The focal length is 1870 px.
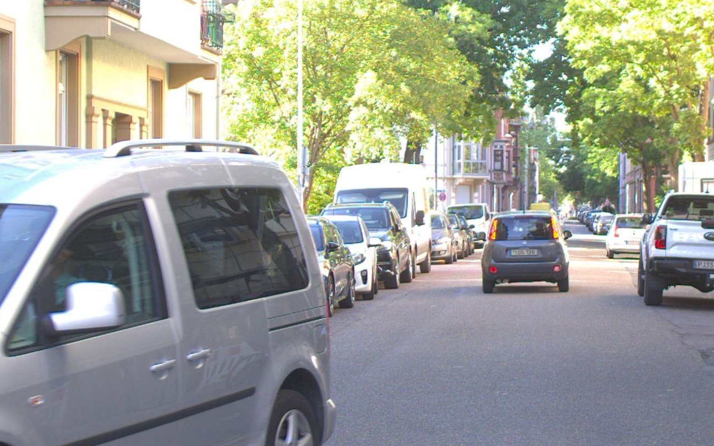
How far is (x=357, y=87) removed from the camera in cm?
5858

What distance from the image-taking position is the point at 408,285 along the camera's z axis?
122ft

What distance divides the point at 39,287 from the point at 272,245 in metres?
1.64

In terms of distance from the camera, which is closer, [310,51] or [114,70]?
[114,70]

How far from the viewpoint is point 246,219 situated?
8.80m

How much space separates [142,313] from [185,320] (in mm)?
625

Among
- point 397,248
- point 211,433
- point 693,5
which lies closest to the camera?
point 211,433

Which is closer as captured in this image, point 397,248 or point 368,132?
point 397,248

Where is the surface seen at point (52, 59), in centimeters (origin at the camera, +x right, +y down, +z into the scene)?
(-453, -241, 2776)

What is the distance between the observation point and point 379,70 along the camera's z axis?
6196 centimetres

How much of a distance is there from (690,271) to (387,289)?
221 inches

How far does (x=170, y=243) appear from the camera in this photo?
8.21m

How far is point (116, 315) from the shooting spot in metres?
7.98

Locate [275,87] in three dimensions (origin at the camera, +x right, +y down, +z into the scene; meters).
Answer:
(-2.67, -4.38, 60.91)

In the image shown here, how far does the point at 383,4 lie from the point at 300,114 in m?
4.68

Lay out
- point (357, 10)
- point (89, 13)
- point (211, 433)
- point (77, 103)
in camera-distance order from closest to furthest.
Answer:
point (211, 433)
point (89, 13)
point (77, 103)
point (357, 10)

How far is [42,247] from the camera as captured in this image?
9.00 metres

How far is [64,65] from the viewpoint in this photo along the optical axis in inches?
1119

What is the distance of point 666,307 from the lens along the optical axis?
29119 mm

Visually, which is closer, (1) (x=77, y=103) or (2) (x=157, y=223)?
(2) (x=157, y=223)

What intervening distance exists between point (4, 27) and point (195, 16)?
7778 mm

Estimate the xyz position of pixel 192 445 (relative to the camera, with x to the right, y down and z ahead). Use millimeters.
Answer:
(-697, 935, 7882)

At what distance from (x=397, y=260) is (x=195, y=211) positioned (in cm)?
2835
